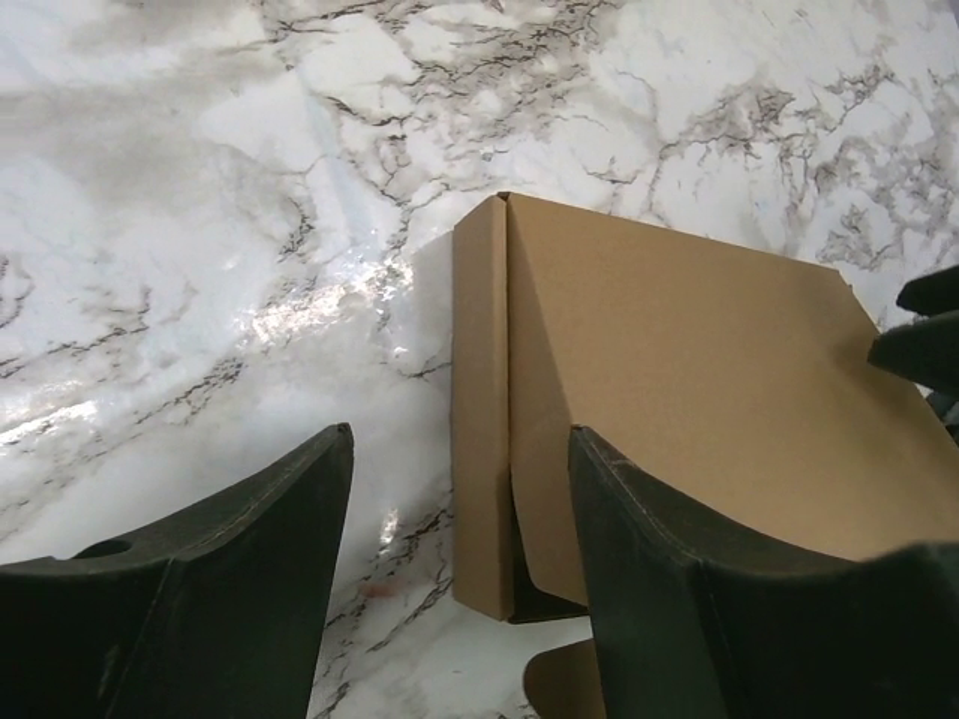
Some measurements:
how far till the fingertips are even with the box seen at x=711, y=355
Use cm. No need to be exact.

5 centimetres.

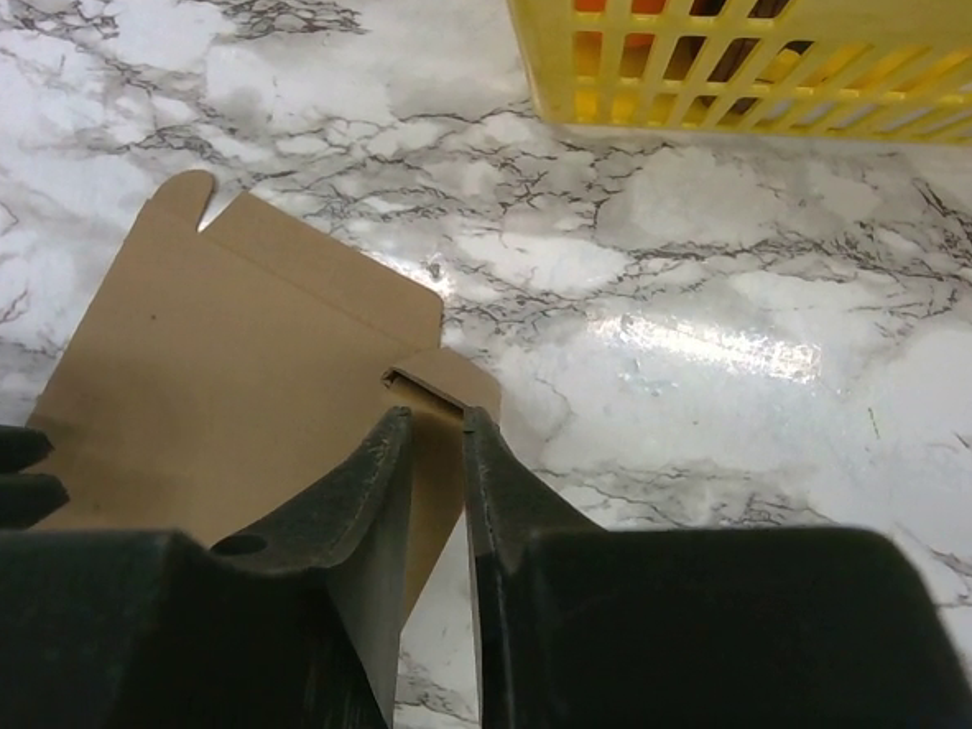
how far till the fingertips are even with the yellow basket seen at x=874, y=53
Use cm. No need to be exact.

10 centimetres.

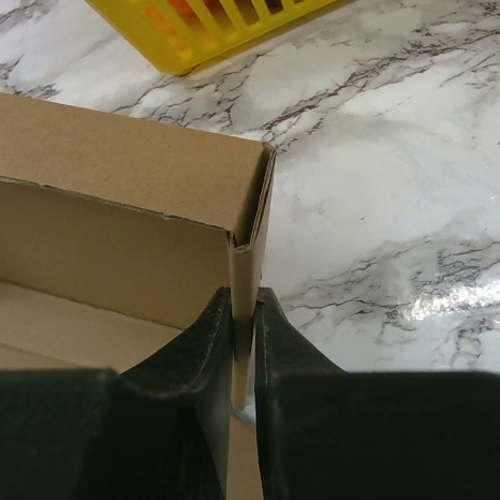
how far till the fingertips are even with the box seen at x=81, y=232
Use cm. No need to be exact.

3 centimetres.

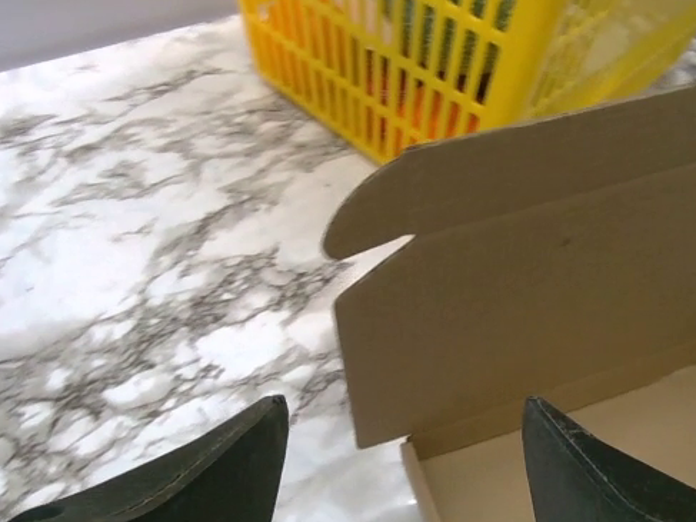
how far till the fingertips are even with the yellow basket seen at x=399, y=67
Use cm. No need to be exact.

29 centimetres.

